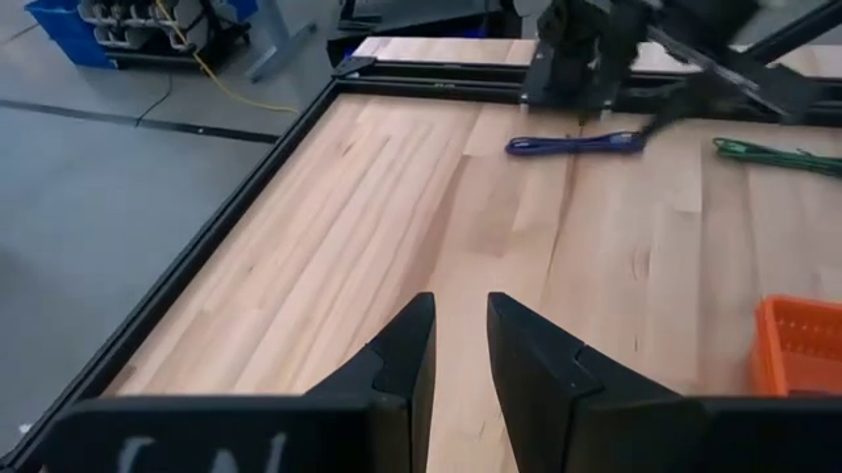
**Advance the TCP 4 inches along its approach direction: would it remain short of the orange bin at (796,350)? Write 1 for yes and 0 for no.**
1

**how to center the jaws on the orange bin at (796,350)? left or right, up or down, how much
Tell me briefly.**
11.1 inches to the right and 5.5 inches down, roughly.

